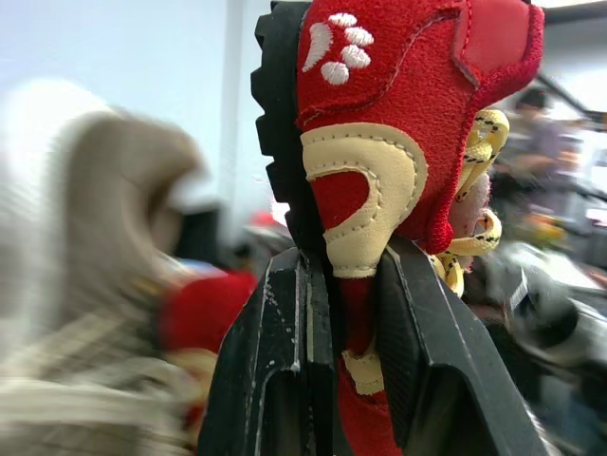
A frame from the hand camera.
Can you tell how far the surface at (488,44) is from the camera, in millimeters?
74 mm or so.
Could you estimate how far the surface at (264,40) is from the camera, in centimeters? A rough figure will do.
It's roughly 8 cm from the lens.
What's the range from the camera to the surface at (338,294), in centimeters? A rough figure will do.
Approximately 8 cm.
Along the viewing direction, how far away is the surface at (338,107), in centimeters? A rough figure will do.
Estimated at 7 cm.
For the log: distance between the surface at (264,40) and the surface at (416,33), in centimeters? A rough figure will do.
I'd say 3 cm.
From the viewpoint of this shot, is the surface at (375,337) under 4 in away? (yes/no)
yes
